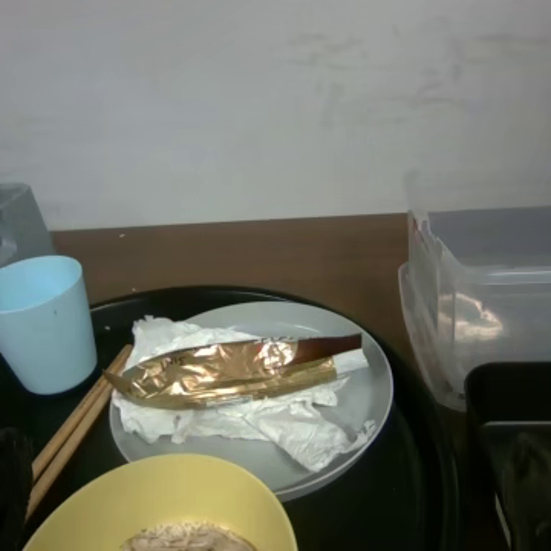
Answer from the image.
I'm trying to aim at the yellow bowl at 179,487 — tell me the sideways and up/down shift. -> left 42 millimeters, then down 124 millimeters
How far ahead of the fingertips, in the direction they point, is the yellow bowl at 179,487? -> roughly 105 millimeters
